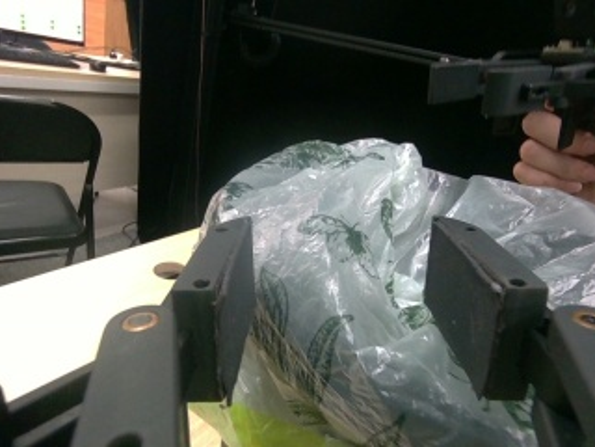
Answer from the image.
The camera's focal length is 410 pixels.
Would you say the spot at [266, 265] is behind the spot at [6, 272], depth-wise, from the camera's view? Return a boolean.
false
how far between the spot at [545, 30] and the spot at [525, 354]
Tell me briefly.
1.25m or so.
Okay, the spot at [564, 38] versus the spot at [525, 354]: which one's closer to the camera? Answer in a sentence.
The spot at [525, 354] is nearer.
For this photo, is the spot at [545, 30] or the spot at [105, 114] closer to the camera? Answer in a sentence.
The spot at [545, 30] is nearer the lens.
